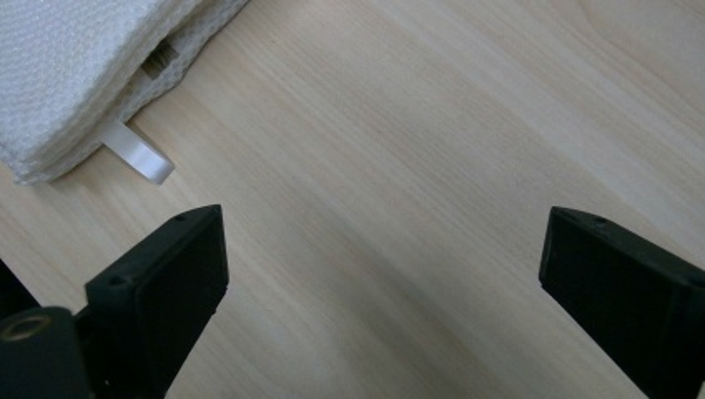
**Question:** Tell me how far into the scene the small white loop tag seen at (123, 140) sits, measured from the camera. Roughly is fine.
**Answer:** ~0.16 meters

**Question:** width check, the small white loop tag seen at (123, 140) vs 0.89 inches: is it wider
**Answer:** no

